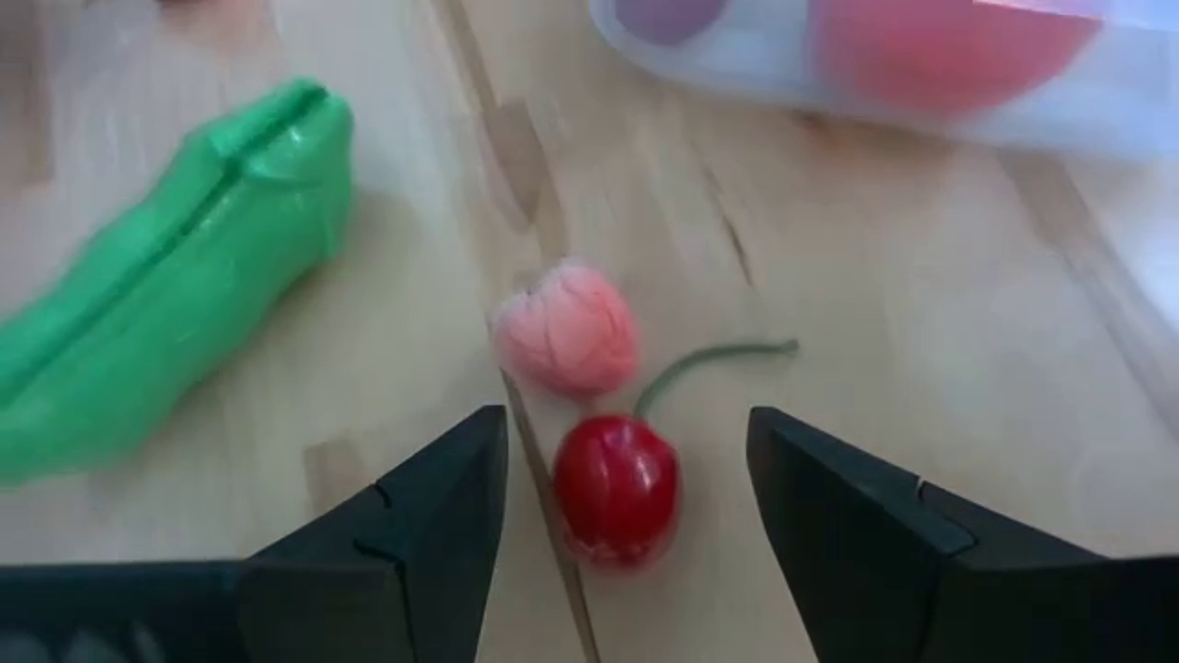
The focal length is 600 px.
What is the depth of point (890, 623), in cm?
6.8
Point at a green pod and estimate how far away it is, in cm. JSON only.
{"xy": [166, 293], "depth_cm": 10.5}
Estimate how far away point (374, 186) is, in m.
0.14
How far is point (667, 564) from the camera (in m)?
0.12
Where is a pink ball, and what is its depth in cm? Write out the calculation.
Position in the image: (562, 328)
Opposite edges: (518, 375), (624, 301)
Apparent size = √((624 - 518)² + (375 - 301)²) = 129 px
True size ≈ 2.4 cm
Depth = focal length · true size / apparent size = 600 · 2.4 / 129 = 11.2 cm
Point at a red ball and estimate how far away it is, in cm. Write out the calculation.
Position in the image: (616, 468)
Opposite edges: (555, 491), (680, 491)
Apparent size = 680 - 555 = 125 px
True size ≈ 2.2 cm
Depth = focal length · true size / apparent size = 600 · 2.2 / 125 = 10.6 cm
